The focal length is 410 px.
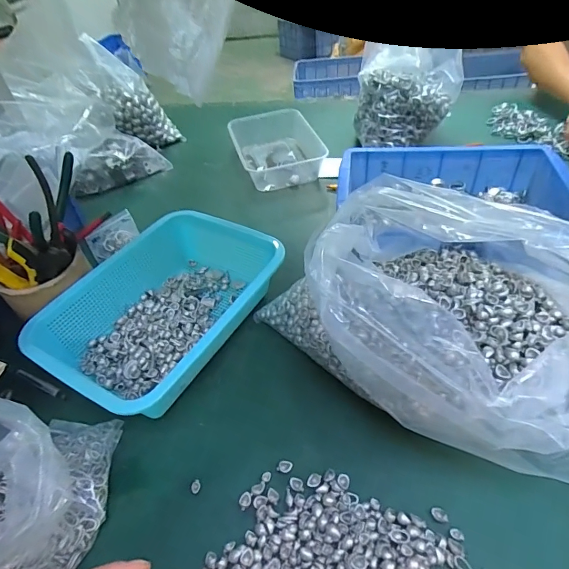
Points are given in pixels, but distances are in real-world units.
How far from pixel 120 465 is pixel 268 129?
2.183 feet

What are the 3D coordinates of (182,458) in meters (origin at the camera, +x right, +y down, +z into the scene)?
(-0.098, 0.167, 0.390)

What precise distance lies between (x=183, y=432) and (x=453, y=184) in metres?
0.517

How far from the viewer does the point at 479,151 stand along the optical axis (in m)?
0.596

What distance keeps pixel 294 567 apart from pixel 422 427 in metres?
0.151

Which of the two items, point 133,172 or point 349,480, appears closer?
point 349,480

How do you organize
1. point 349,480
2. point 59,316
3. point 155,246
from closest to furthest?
1. point 349,480
2. point 59,316
3. point 155,246

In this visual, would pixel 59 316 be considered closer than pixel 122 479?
No

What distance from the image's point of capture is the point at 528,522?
0.338 metres

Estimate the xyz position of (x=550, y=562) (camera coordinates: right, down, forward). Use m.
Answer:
(0.206, 0.215, 0.314)

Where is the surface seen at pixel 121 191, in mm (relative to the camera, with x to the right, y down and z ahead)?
(-307, -175, 762)

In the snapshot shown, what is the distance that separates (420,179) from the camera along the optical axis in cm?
62.4

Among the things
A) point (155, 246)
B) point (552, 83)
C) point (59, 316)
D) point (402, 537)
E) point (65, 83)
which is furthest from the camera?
point (552, 83)

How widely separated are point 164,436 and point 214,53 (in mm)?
356

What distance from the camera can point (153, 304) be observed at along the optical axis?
519mm

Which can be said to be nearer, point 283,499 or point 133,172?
point 283,499

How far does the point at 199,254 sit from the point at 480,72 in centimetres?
84.4

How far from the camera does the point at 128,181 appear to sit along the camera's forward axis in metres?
0.742

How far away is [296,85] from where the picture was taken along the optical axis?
2.248 metres

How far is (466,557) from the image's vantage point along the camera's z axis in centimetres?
31.6

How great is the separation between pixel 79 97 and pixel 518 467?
2.533 ft

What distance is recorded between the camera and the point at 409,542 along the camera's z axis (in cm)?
32.1

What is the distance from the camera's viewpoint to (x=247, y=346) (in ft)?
1.589
